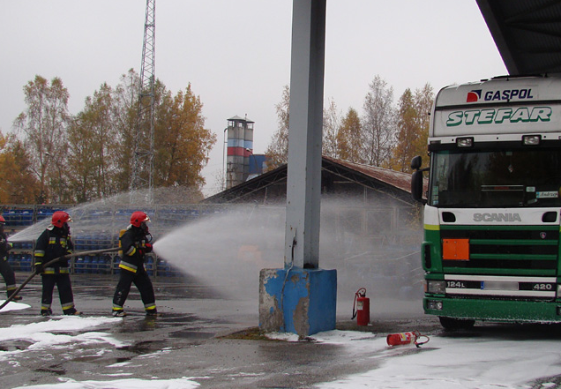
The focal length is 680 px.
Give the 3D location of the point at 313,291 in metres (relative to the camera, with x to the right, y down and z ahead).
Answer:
(0.46, 1.33, 9.45)

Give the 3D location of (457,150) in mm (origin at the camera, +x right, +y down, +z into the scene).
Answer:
(2423, -603, 9264)

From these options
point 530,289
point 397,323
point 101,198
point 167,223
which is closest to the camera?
point 530,289

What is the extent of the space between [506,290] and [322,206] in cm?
2088

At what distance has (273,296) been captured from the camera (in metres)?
9.60

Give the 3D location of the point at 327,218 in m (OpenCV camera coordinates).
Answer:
(2.02, 1.02, 29.24)

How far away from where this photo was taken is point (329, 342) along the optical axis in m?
9.03

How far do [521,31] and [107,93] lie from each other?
47.4m

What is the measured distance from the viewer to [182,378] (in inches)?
266

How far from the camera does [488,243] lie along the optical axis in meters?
8.83

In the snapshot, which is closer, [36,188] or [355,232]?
[355,232]

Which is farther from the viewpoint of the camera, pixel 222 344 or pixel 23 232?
pixel 23 232

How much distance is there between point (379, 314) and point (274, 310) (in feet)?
15.0

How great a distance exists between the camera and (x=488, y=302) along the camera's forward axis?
8839mm

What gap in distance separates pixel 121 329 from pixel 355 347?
386 cm

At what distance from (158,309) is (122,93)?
46654 millimetres

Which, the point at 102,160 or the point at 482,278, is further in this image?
the point at 102,160

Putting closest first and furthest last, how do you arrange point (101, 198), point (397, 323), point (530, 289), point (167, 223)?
1. point (530, 289)
2. point (397, 323)
3. point (167, 223)
4. point (101, 198)

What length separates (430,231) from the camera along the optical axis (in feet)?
30.4

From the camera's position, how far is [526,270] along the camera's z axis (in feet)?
28.3

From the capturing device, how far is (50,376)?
7.06 m

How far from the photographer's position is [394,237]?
1020 inches

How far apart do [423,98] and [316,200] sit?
1774 inches
